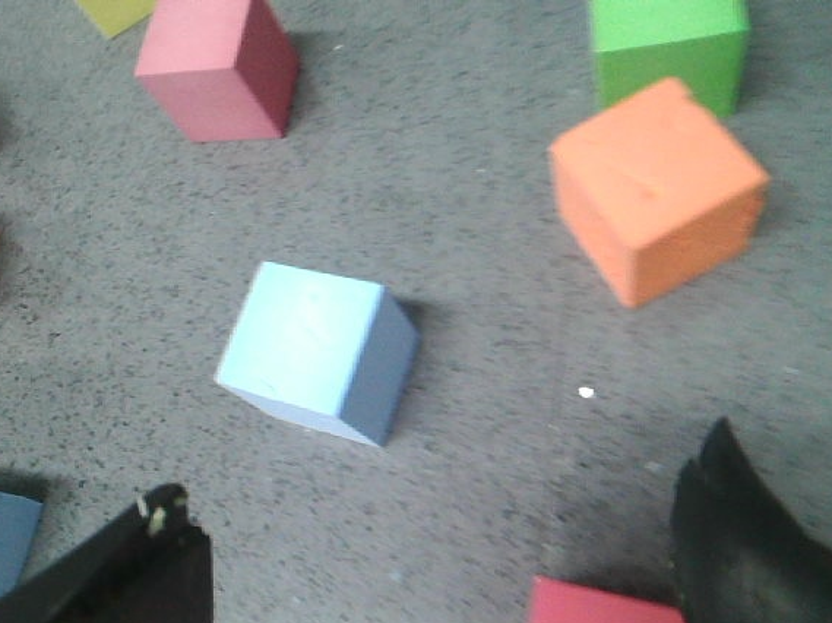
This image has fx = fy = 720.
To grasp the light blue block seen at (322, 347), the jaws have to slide left.
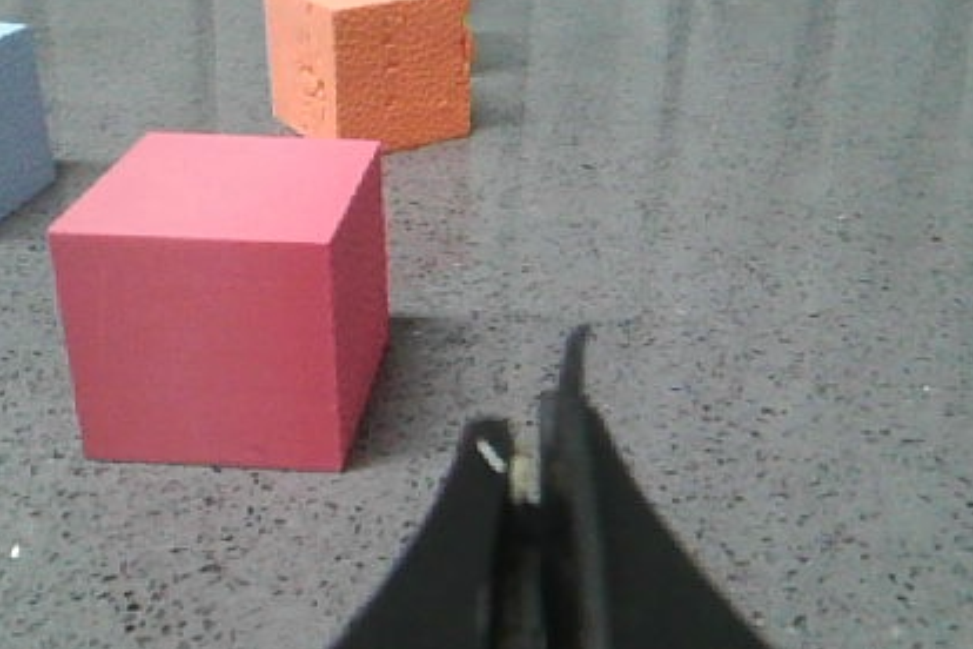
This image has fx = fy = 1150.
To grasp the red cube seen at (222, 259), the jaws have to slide left.
